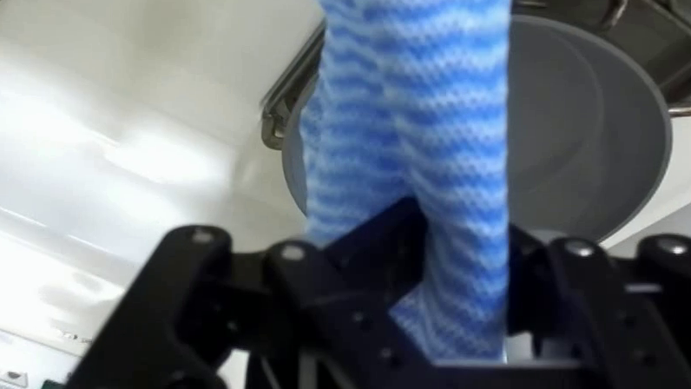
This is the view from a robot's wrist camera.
In this image, the depth of the pan seen at (586, 122) is roughly 0.379 metres.
Straight-line distance, the pan seen at (586, 122) to point (170, 36): 0.261 metres.
In this image, the depth of point (212, 83) is roughly 0.426 metres.
Between point (133, 195) and point (404, 360), the one lying at greater depth is point (133, 195).
Between point (212, 83) and point (654, 301), the distance is 0.355 metres.
In camera coordinates, point (255, 24) has a depth of 0.391 metres.
